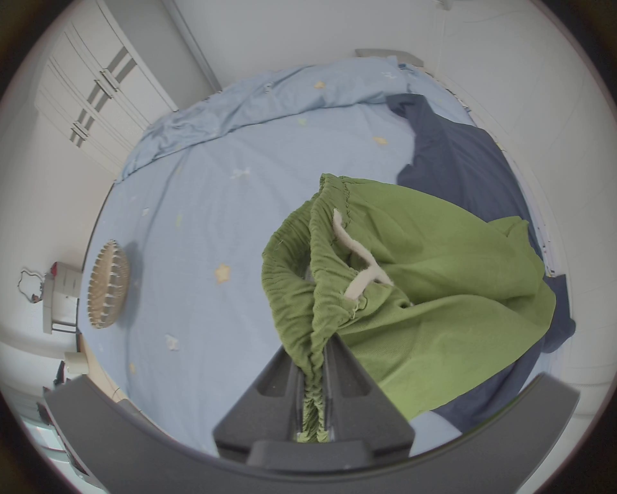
Looking through the camera, the spot at column 223, row 367 is about 0.227 m away.
The camera depth at the spot at column 155, row 255 is 0.340 m.
Seen from the camera, the spot at column 415, row 112 lies at a depth of 0.305 m.
Along the camera's viewing axis, the spot at column 286, row 199 is 0.312 m out.
In this image, the depth of the spot at column 200, row 115 is roughly 0.462 m.
